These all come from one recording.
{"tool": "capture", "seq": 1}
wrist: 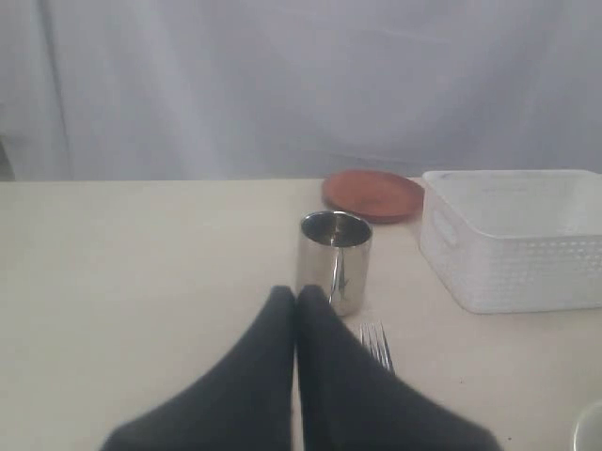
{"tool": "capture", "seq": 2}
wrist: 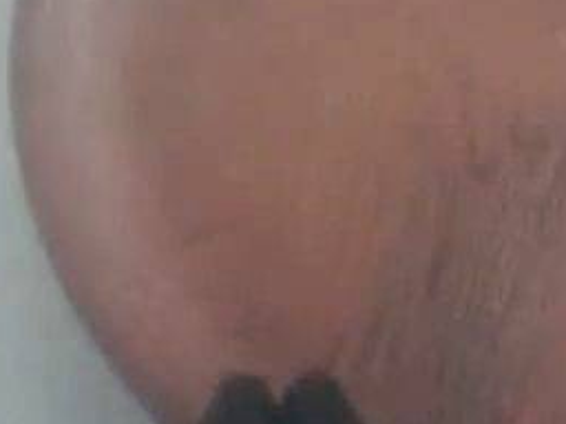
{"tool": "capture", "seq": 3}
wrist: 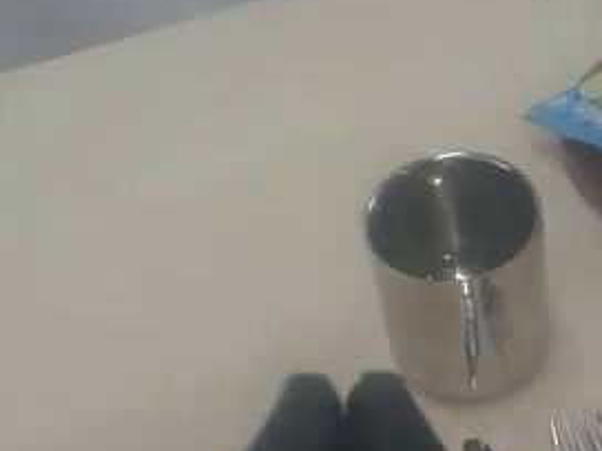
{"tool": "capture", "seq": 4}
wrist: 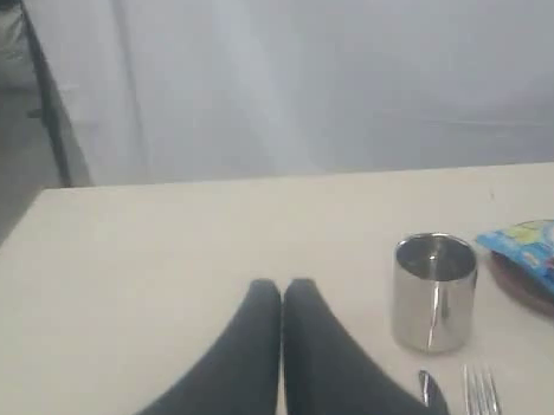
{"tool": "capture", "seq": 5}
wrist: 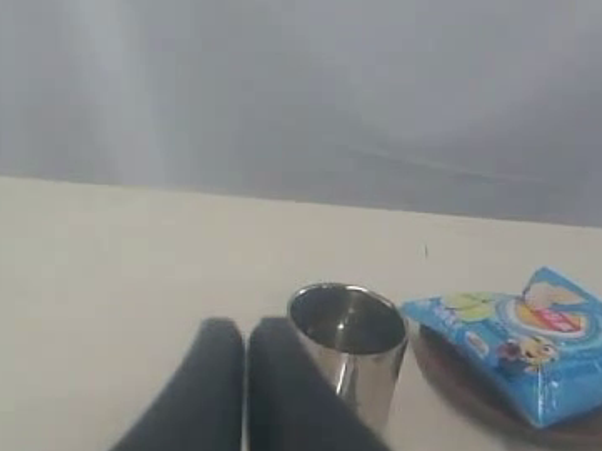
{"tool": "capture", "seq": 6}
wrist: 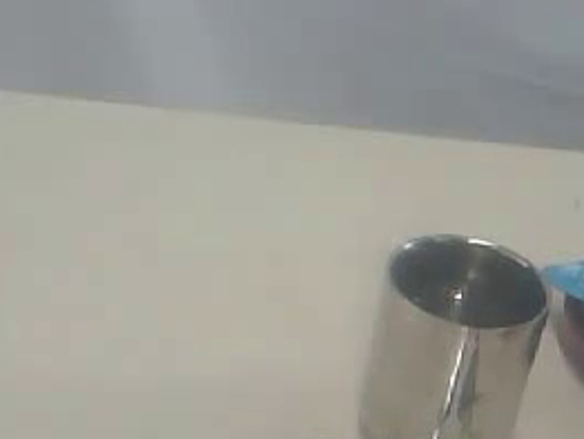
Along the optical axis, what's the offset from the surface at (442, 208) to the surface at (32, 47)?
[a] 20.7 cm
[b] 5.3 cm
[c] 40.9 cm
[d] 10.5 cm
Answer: [c] 40.9 cm
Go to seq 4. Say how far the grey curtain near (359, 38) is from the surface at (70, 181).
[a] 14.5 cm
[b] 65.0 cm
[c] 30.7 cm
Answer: [b] 65.0 cm
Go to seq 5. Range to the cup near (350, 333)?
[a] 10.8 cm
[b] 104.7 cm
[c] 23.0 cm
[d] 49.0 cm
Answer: [d] 49.0 cm
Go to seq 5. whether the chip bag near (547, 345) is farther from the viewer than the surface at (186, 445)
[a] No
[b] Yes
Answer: [b] Yes
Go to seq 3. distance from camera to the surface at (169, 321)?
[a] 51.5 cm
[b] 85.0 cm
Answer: [a] 51.5 cm
